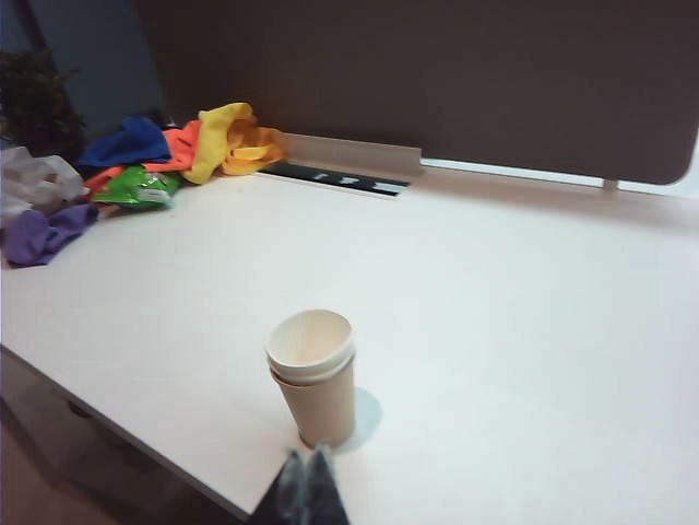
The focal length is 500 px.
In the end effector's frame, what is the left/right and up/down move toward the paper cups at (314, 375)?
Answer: 2.9 cm left / 20.4 cm down
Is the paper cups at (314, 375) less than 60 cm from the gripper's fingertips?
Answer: yes
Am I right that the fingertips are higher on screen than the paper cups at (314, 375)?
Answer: no
